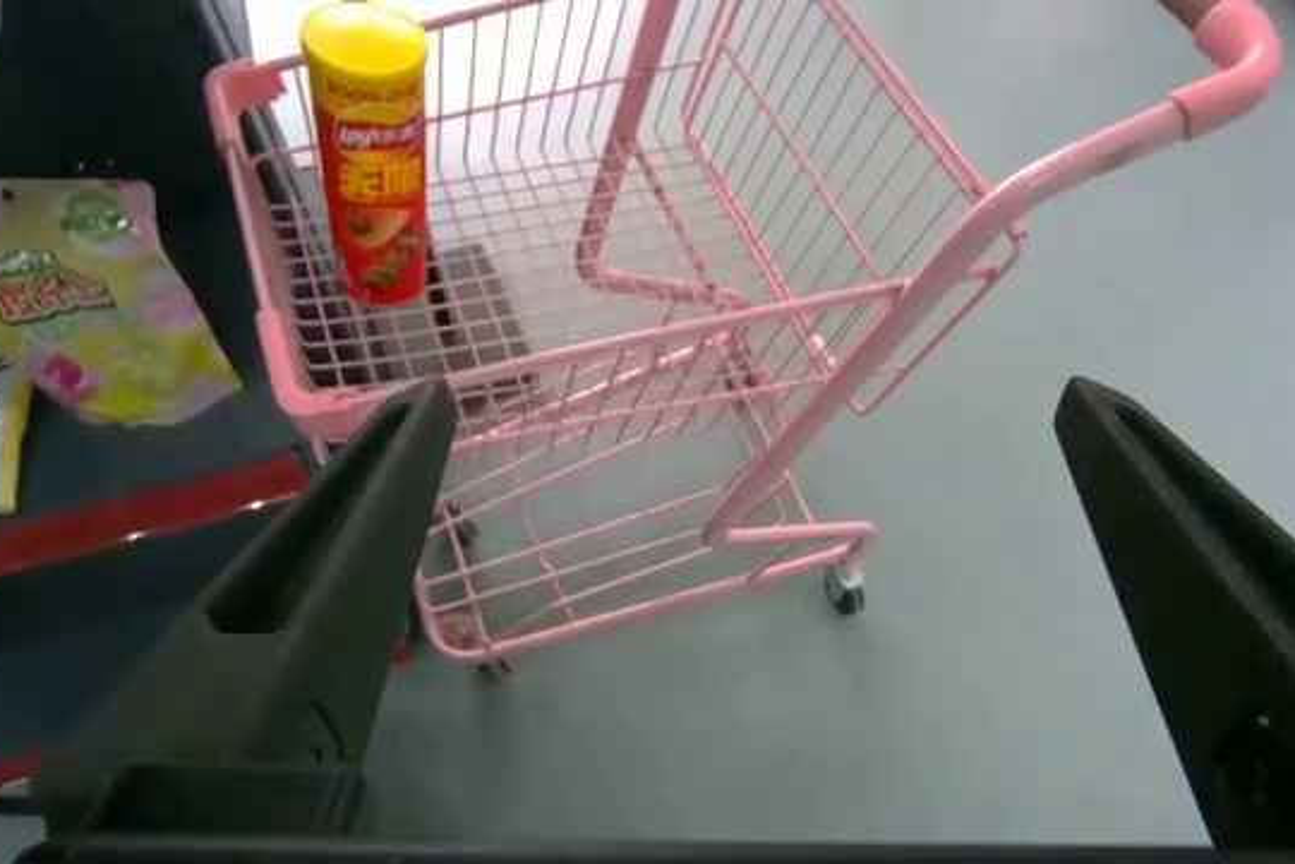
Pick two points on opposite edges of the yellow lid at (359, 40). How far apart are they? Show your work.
Real size ≈ 6.7 cm
Opposite edges: (300, 40), (425, 40)
Size in the image = 425 − 300 = 125 px
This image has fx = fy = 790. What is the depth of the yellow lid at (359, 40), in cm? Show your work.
Depth = focal length × real size ÷ size in the image = 790 × 6.7 ÷ 125 = 42.3 cm
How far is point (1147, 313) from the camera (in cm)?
154.3
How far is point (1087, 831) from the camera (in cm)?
106.8
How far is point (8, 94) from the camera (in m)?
0.613
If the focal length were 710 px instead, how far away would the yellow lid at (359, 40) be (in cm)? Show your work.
Depth = focal length × real size ÷ size in the image = 710 × 6.7 ÷ 125 = 38.1 cm
